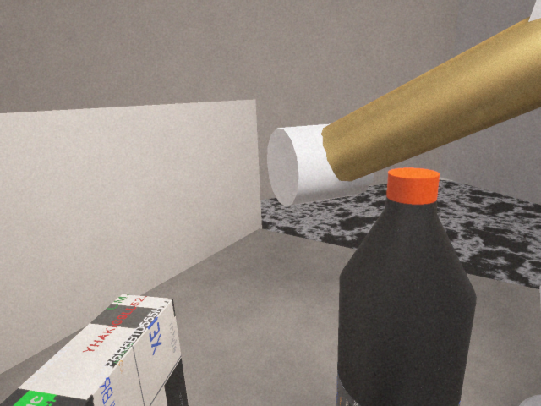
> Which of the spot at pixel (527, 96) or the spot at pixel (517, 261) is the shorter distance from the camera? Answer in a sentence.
Looking at the spot at pixel (527, 96) and the spot at pixel (517, 261), what sits nearer the lens is the spot at pixel (527, 96).
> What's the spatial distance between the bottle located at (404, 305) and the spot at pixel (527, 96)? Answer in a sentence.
The actual distance between the bottle located at (404, 305) and the spot at pixel (527, 96) is close to 214 mm.
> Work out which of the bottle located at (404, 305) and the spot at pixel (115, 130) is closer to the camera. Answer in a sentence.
Weighing the bottle located at (404, 305) against the spot at pixel (115, 130) for camera distance, the nearer is the bottle located at (404, 305).
